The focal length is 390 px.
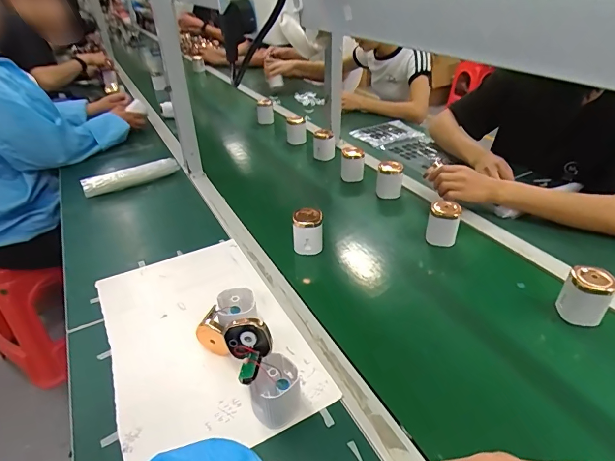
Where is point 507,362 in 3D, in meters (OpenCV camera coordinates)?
(0.342, 0.226, 0.667)

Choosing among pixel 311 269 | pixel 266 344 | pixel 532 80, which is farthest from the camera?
pixel 532 80

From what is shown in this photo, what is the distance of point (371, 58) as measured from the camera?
156.1 centimetres

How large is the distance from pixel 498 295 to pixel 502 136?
587 millimetres

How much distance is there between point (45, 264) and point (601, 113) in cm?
155.6

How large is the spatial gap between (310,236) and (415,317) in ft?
0.852

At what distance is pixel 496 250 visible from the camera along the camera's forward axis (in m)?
0.702

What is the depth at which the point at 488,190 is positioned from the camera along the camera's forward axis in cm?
78.4

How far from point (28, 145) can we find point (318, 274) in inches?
35.53

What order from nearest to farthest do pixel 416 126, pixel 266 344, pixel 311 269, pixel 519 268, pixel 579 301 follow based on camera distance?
pixel 266 344
pixel 579 301
pixel 519 268
pixel 311 269
pixel 416 126

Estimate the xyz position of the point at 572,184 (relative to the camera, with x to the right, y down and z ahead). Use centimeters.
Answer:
(60.5, -10.5, 88.9)

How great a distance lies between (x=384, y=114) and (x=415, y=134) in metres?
0.216

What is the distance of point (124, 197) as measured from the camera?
98.5 centimetres

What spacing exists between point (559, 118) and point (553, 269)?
0.405 m

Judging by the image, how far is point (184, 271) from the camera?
2.338 feet

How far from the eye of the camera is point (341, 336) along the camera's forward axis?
787 millimetres

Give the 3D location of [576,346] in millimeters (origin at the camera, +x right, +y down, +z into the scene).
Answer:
(422, 183, 612)

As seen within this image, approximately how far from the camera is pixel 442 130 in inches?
43.48

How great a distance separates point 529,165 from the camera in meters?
1.010

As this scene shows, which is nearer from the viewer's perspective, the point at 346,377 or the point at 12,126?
the point at 346,377

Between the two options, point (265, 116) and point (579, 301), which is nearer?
point (579, 301)

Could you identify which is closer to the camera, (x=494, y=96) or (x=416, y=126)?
(x=494, y=96)

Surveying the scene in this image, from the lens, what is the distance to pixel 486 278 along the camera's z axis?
0.705 metres
